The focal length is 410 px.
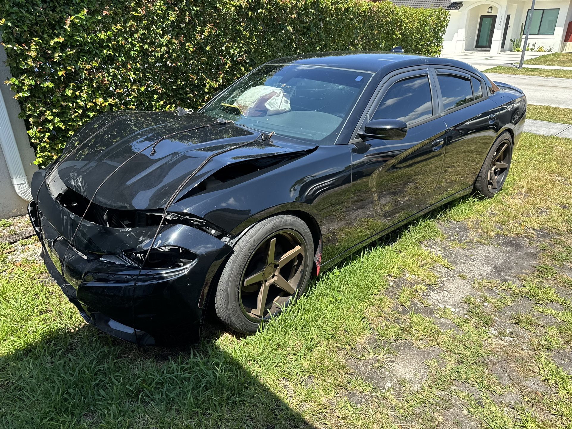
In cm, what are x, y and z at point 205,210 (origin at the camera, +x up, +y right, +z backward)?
(2, -41, -208)

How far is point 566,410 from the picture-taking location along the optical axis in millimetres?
2148

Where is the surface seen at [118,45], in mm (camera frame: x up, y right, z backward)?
(1734, -1725, -4219)

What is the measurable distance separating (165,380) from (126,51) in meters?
3.49

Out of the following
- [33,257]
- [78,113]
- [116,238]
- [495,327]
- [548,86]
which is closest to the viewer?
[116,238]

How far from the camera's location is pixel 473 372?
2369 mm

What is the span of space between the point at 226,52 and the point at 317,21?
197 centimetres

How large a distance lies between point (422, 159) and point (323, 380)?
6.34ft

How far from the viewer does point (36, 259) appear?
3332 millimetres

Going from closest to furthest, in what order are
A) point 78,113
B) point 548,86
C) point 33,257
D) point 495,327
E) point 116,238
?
point 116,238 → point 495,327 → point 33,257 → point 78,113 → point 548,86

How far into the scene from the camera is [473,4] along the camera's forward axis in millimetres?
25906

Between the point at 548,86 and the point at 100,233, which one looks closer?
the point at 100,233

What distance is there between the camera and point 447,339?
261 centimetres

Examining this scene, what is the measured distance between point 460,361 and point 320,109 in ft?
6.25

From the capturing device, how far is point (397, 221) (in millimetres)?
3400

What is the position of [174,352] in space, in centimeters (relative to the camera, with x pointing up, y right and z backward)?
(-81, -66, -241)

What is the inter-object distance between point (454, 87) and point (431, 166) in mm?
936

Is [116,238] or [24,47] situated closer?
[116,238]

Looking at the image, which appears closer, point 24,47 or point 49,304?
point 49,304

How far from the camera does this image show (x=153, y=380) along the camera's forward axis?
7.22 ft

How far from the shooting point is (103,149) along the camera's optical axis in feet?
8.48

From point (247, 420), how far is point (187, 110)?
2413 millimetres

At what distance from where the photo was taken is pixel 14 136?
3.90 meters
